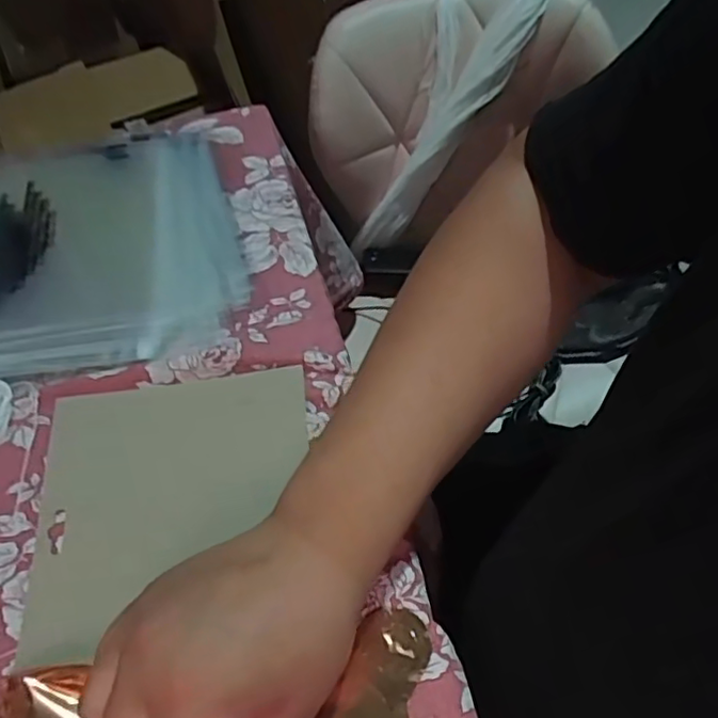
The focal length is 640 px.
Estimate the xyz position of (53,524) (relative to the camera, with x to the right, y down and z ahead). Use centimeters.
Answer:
(-18.1, 10.2, 40.2)

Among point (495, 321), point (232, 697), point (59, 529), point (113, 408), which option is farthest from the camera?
point (113, 408)

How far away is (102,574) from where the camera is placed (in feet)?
1.253

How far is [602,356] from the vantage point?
0.810 meters

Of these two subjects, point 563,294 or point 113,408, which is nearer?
point 563,294

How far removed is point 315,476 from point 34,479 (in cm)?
20.9

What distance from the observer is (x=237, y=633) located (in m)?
0.263

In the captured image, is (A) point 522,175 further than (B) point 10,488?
No

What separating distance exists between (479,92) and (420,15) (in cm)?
11.2

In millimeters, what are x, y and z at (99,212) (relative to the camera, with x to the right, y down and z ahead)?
(-193, -106, 537)

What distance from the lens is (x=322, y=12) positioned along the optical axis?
121.7cm

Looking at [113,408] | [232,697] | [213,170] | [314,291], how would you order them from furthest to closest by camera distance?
[213,170] → [314,291] → [113,408] → [232,697]

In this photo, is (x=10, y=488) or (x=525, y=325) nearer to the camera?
(x=525, y=325)

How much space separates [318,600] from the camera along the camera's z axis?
11.04 inches

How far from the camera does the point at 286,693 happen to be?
0.875 ft

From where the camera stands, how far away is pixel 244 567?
0.288 metres

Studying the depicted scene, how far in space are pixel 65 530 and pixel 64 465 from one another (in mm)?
46

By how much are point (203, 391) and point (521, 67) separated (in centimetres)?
62.2

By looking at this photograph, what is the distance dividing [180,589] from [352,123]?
0.708 metres

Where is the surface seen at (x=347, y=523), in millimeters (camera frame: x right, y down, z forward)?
(-5, 79, 300)

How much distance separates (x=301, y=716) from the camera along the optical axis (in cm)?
27.8

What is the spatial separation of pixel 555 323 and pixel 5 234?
1.375ft

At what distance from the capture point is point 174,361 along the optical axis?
458 mm
